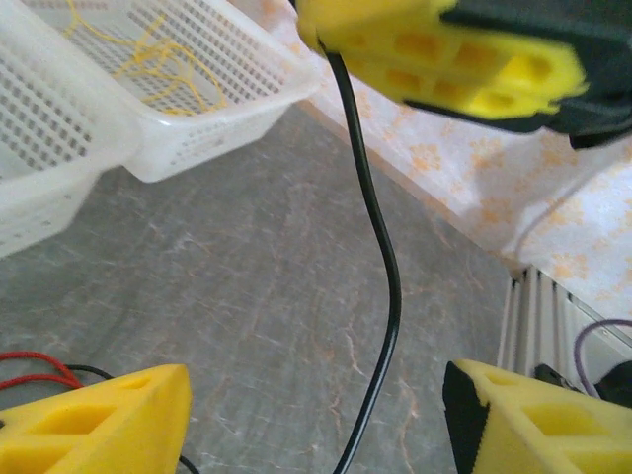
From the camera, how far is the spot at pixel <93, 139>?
about 27.4 cm
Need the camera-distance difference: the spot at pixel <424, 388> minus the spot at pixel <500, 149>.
about -21.3 cm
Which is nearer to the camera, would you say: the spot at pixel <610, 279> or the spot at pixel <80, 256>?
the spot at pixel <80, 256>
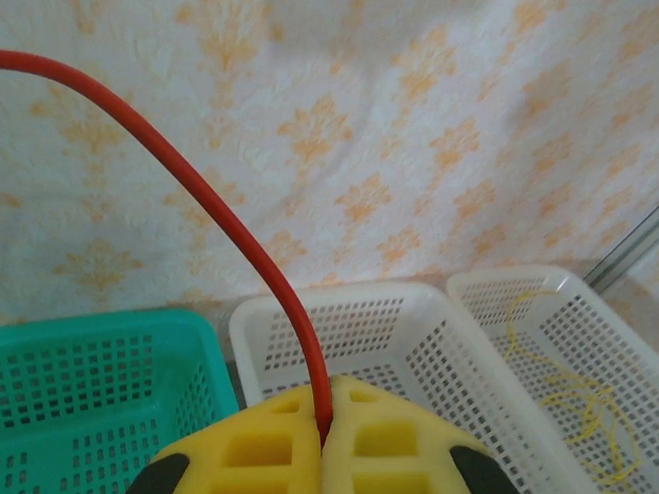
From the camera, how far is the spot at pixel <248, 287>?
about 39.5 cm
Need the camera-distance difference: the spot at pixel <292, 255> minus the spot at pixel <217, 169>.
about 9.8 cm
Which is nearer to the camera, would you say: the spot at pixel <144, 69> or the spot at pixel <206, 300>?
the spot at pixel <144, 69>
